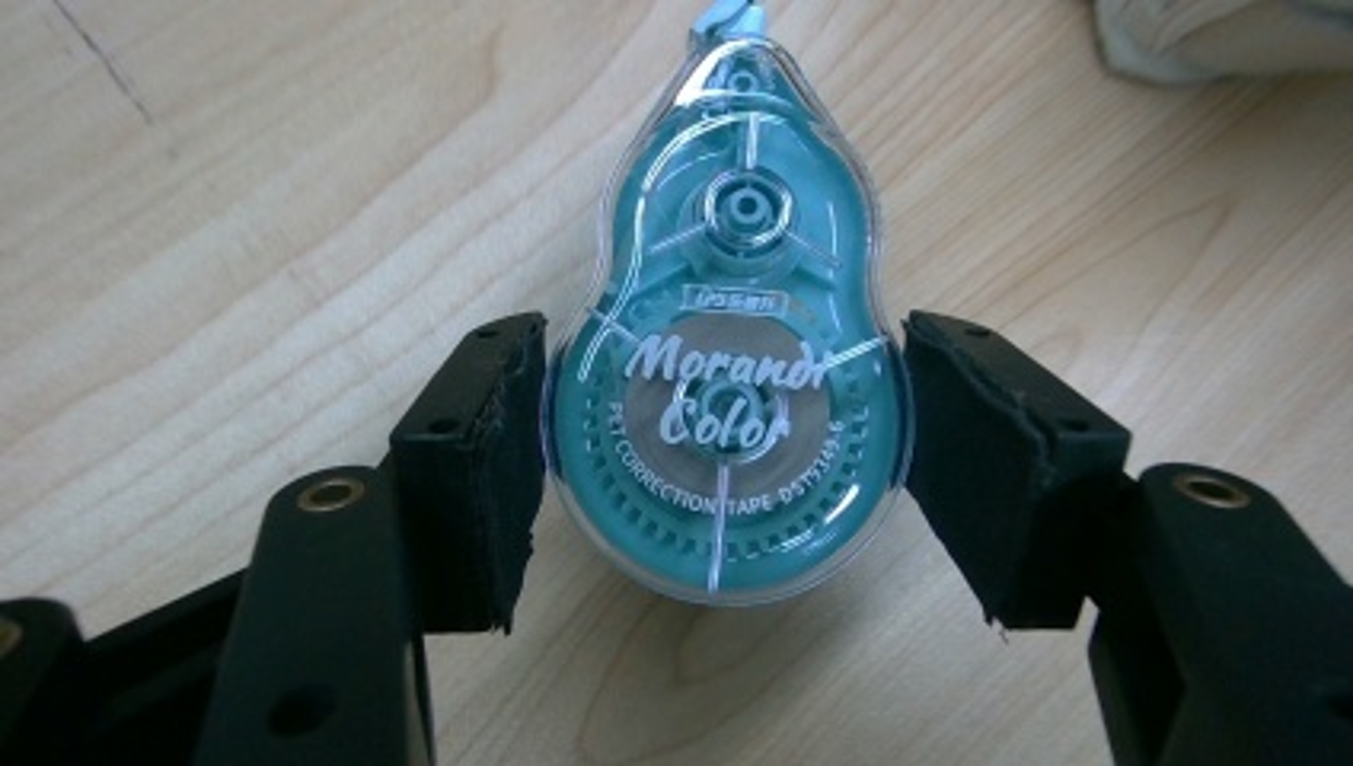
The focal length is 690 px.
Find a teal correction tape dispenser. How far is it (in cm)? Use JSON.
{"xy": [729, 400], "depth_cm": 8.9}
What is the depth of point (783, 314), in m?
0.091
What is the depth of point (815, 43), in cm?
15.6
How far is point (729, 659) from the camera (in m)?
0.125
